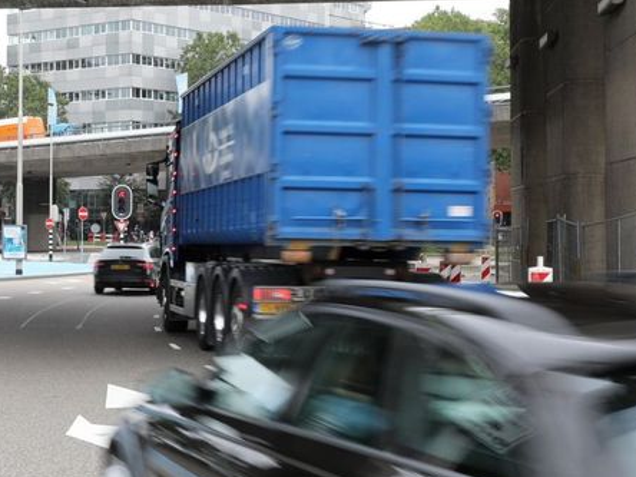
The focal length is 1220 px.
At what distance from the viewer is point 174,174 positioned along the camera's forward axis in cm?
1998

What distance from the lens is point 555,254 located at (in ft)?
72.9

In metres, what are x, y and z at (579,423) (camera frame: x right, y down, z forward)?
(0.58, 0.41, 2.75)

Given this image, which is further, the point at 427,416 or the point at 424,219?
the point at 424,219

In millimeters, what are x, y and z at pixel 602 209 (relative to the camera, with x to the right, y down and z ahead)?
(5154, -524, 22412)

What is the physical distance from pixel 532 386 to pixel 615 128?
595 inches

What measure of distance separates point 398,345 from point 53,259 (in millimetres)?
60122

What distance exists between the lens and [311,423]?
3.75 metres

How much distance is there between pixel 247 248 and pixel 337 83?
8.50ft

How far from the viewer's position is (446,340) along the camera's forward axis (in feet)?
10.8

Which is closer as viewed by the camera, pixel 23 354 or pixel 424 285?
pixel 424 285

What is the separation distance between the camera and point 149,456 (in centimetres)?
491

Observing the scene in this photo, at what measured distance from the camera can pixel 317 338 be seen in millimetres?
4034

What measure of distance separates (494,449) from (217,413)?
1.68 m

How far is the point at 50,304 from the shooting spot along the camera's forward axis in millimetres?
26581

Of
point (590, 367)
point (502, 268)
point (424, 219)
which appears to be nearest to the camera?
point (590, 367)

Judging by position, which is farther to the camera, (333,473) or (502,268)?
(502,268)

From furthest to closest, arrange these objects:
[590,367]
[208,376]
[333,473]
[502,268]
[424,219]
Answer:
[502,268] → [424,219] → [208,376] → [333,473] → [590,367]

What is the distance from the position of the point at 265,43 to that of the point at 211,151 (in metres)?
3.44

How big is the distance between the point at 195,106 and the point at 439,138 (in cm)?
530

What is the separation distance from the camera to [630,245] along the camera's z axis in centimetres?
1686

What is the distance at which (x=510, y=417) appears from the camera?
9.58ft

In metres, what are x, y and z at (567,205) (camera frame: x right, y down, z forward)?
(4.53, -0.60, 22.40)
